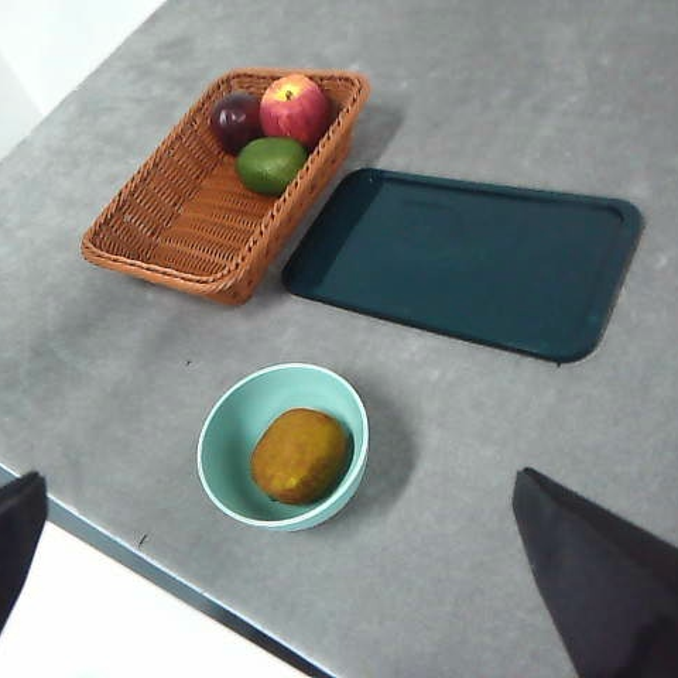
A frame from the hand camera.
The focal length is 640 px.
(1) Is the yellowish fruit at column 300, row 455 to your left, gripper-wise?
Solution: No.
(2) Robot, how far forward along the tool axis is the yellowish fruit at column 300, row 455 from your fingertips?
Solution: About 10.4 inches along the axis.
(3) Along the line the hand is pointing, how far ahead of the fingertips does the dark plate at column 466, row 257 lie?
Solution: I'd say 16.4 inches.
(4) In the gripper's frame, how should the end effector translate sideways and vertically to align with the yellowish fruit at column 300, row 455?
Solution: In the end effector's frame, pointing the fingers straight at the yellowish fruit at column 300, row 455 calls for a shift of 0.5 inches right and 6.1 inches down.
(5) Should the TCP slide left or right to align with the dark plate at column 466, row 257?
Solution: My answer: right.
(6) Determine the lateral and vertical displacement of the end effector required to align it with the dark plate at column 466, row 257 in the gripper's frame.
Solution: The gripper should go 6.2 inches right and 2.3 inches down.
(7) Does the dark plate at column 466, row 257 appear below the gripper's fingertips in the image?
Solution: No.
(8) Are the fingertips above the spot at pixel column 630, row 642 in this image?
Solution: Yes.
